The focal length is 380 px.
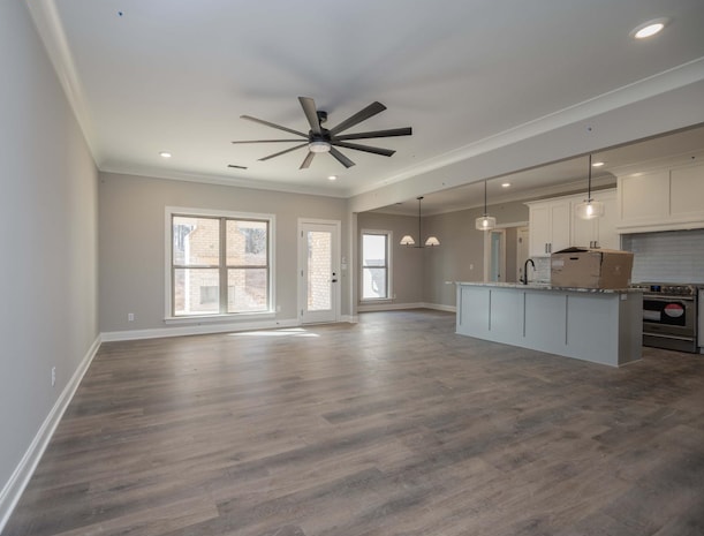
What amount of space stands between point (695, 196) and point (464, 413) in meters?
4.94

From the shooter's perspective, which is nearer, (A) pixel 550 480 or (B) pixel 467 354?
(A) pixel 550 480

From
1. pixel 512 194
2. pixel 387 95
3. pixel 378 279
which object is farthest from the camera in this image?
pixel 378 279

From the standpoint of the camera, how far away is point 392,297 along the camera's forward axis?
10396 millimetres

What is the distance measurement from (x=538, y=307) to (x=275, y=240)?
4.69 m

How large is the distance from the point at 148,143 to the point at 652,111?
18.1 feet

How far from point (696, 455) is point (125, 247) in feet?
23.0

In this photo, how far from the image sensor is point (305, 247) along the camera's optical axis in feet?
25.0

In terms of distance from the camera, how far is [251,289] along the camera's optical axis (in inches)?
282

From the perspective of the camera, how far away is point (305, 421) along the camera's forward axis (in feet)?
9.53

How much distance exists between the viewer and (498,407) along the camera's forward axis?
319cm

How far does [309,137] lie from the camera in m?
3.66

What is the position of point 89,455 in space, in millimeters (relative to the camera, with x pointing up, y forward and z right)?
(-1188, 2359, -1661)

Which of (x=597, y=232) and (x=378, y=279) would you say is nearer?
(x=597, y=232)

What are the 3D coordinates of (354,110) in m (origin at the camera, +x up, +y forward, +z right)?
(1.62, 3.88, 0.02)

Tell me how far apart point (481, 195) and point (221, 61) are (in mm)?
6466

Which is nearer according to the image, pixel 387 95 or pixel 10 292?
pixel 10 292

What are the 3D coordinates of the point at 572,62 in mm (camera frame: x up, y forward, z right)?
(1634, 3027, 1755)

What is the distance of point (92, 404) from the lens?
3.23 meters

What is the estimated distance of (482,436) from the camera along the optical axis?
8.70ft

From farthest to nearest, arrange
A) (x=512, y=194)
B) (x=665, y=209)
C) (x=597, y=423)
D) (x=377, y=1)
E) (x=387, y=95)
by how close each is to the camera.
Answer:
1. (x=512, y=194)
2. (x=665, y=209)
3. (x=387, y=95)
4. (x=597, y=423)
5. (x=377, y=1)

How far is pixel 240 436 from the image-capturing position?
2.65 metres

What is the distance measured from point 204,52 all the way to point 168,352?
3870 mm
